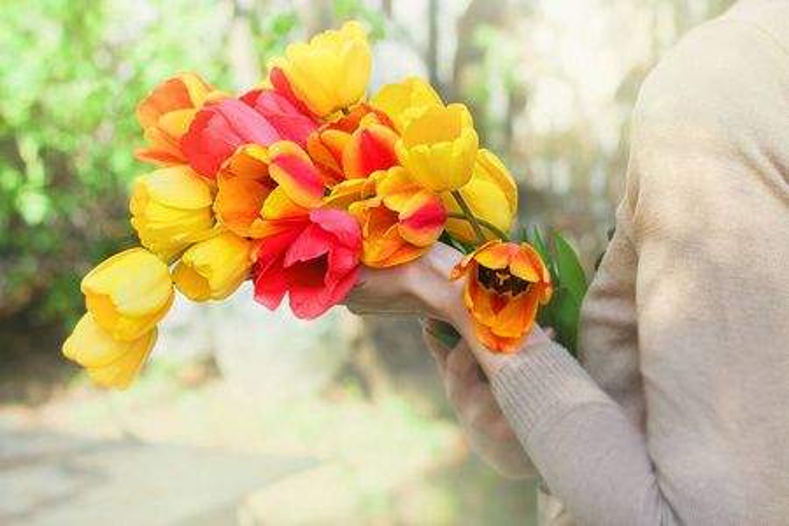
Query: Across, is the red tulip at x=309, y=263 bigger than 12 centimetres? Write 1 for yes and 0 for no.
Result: 0
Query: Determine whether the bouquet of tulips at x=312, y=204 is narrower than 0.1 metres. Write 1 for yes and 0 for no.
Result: 0
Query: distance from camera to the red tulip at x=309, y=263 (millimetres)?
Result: 755 millimetres
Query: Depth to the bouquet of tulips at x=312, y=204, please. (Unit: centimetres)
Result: 72.3 centimetres
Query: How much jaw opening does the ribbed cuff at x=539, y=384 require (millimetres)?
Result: 60 millimetres
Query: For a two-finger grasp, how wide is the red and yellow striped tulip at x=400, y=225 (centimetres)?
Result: 6.4 centimetres
